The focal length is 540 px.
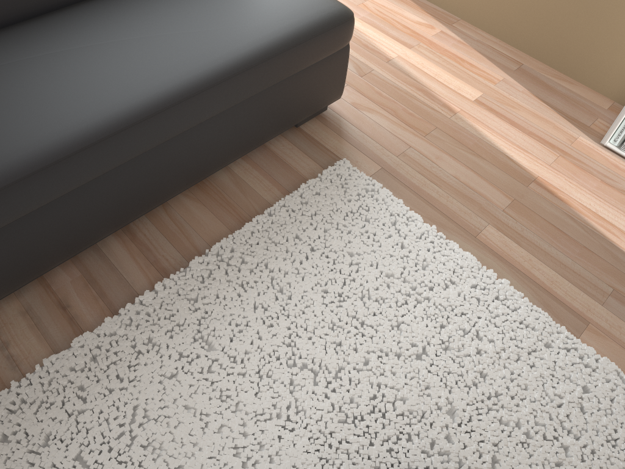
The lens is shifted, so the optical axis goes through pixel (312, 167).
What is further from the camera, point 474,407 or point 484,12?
point 484,12

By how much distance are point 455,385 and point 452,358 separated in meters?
0.08

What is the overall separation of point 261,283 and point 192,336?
0.25 m

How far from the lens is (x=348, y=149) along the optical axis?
2.04 metres

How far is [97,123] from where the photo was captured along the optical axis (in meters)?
1.36

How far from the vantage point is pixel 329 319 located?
152 cm

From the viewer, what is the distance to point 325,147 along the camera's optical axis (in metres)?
2.04

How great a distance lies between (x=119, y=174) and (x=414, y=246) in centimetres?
92

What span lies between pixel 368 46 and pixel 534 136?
2.78 feet

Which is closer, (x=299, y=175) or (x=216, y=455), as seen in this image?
(x=216, y=455)

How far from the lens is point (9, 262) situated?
4.56 feet

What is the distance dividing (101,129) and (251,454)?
34.3 inches

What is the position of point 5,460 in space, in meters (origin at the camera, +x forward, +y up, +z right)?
(1.23, -0.67, -0.70)

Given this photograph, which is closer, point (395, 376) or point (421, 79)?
point (395, 376)

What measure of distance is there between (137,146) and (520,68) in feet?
5.99

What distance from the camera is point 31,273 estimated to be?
1474mm

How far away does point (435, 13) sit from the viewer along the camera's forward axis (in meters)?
2.77

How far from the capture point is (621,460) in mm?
1327

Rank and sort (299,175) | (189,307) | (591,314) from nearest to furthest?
(189,307), (591,314), (299,175)

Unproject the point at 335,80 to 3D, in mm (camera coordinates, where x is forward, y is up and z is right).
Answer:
(2033, 329, 89)

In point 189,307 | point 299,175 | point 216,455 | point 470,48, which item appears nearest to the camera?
point 216,455

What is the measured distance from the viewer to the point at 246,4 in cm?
178

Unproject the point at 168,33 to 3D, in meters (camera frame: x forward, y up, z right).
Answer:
(1.63, 0.41, -0.44)
